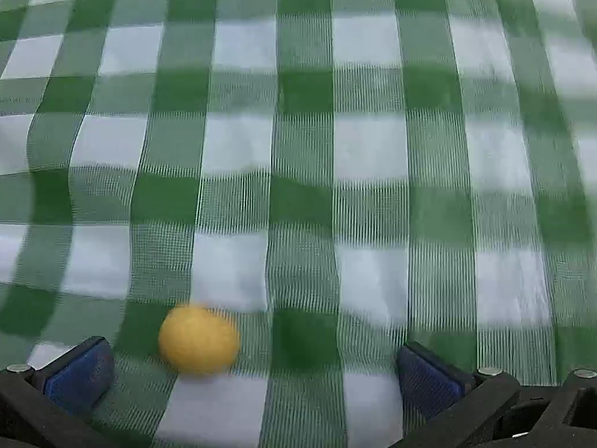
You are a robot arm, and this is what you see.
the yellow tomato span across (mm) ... 28
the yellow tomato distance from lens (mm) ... 140
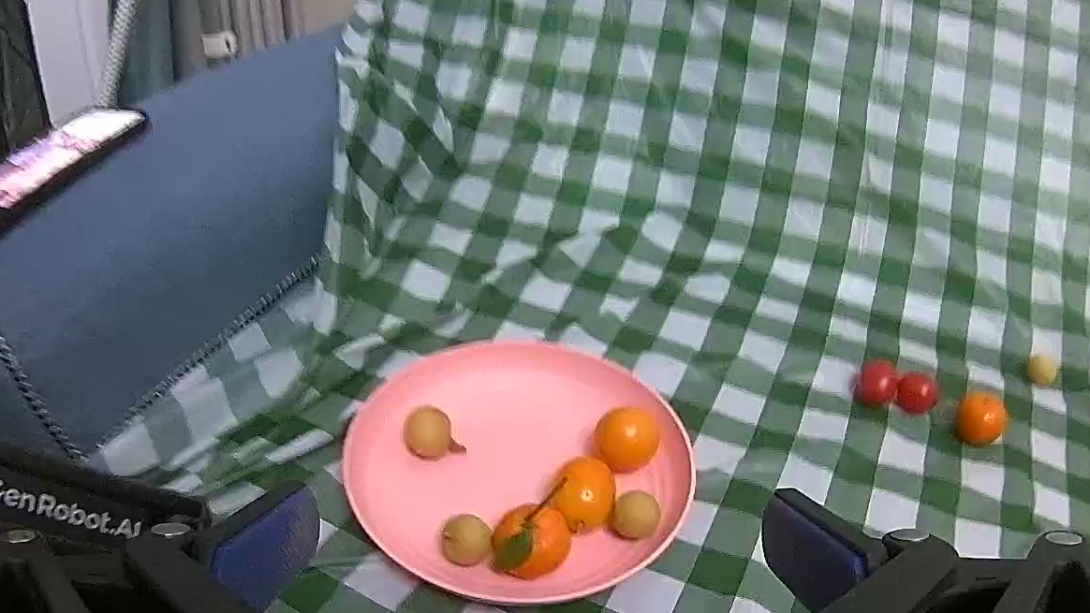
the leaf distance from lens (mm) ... 335
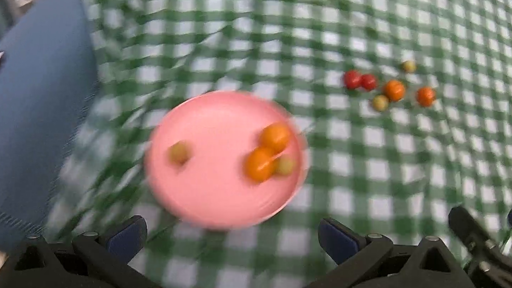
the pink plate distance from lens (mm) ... 317
